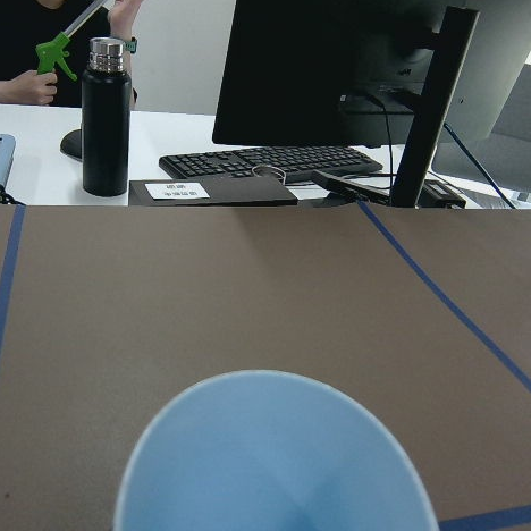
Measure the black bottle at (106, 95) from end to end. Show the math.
True size ≈ 22.7 cm
Endpoints: (106, 38), (106, 195)
Size in pixels = 195 - 38 = 157 px
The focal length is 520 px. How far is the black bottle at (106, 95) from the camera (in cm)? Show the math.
Depth = focal length * true size / size in pixels = 520 * 22.7 / 157 = 75.2 cm
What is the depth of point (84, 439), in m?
0.32
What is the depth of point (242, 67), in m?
0.64
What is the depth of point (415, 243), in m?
0.59
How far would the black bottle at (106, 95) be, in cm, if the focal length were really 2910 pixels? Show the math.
Depth = focal length * true size / size in pixels = 2910 * 22.7 / 157 = 420.7 cm
